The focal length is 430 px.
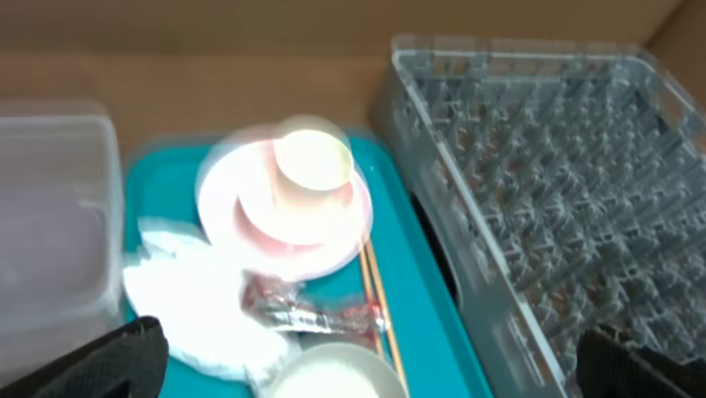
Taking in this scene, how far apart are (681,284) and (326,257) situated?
45.4 centimetres

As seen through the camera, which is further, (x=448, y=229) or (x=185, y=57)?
(x=185, y=57)

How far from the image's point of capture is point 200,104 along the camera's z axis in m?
0.56

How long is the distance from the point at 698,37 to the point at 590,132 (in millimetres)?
417

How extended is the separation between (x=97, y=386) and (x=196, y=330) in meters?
0.31

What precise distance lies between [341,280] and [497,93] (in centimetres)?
40.3

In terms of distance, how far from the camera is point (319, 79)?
0.64 metres

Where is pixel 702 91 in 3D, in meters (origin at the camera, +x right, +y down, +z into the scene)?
(0.710, -0.218, 0.829)

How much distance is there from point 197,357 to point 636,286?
494 millimetres

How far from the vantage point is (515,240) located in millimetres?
520

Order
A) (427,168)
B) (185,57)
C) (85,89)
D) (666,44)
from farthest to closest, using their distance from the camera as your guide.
(666,44) > (185,57) > (85,89) > (427,168)

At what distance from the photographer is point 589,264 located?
51.0 cm

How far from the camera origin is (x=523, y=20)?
0.72 meters

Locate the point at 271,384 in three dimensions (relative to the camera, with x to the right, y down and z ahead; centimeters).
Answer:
(-6.6, 15.0, 35.8)

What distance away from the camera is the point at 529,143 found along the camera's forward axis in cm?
63.3

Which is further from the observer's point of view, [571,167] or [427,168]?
[571,167]

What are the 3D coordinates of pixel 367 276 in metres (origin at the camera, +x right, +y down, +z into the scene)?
(0.016, 0.081, 0.457)

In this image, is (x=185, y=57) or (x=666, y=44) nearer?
(x=185, y=57)

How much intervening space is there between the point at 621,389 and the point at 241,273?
1.213 ft

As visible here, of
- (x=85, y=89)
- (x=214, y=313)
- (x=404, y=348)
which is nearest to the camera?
(x=214, y=313)

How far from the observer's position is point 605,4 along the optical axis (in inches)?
29.48

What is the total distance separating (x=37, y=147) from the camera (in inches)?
15.41

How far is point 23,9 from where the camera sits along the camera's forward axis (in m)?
0.52
